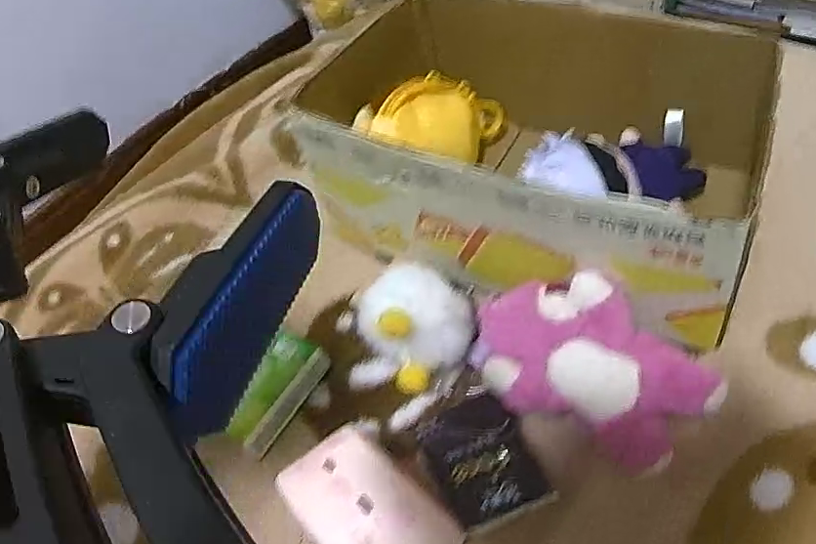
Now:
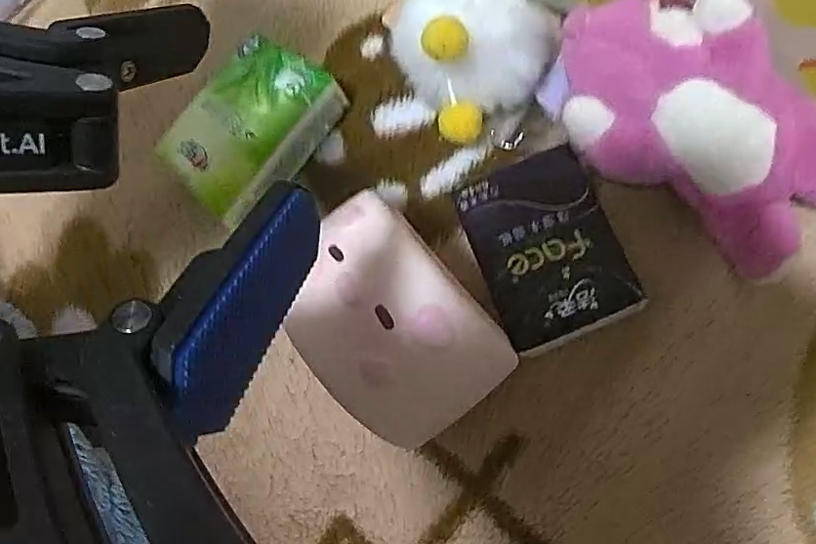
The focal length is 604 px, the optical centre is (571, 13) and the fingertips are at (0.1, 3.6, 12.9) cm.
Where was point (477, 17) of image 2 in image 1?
[418, 307]
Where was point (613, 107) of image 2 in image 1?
[518, 365]
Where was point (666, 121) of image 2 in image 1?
[556, 372]
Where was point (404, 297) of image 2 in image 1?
[379, 494]
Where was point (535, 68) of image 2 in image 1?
[464, 340]
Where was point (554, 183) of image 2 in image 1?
[483, 417]
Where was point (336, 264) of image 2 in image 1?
[328, 473]
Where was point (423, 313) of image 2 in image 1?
[394, 505]
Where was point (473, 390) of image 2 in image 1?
out of view
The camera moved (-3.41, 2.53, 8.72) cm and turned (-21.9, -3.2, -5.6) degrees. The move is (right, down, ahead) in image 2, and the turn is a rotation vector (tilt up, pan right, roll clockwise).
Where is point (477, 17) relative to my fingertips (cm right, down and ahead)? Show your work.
Same point in image 1: (418, 307)
Lens distortion: too large to triangulate
Depth by eye ≈ 20.5 cm
Right of the camera = (x - centre x) × depth / focal length = (477 - 571) × 20.5 / 604 = -3.2 cm
Down from the camera = (y - centre y) × depth / focal length = (17 - 13) × 20.5 / 604 = 0.1 cm
From the fingertips = (right, down, depth) - fingertips = (-3.2, 0.1, 20.5) - (0.1, 3.6, 12.9) = (-3.3, -3.5, 7.6) cm
Would closing now pinch that exact spot? no
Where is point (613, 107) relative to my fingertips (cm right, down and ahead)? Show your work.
Same point in image 1: (518, 365)
Lens distortion: too large to triangulate
Depth by eye ≈ 19.8 cm
Right of the camera = (x - centre x) × depth / focal length = (613 - 571) × 19.8 / 604 = 1.4 cm
Down from the camera = (y - centre y) × depth / focal length = (107 - 13) × 19.8 / 604 = 3.1 cm
From the fingertips = (right, down, depth) - fingertips = (1.4, 3.1, 19.8) - (0.1, 3.6, 12.9) = (1.3, -0.5, 6.9) cm
Would closing now pinch that exact spot? no
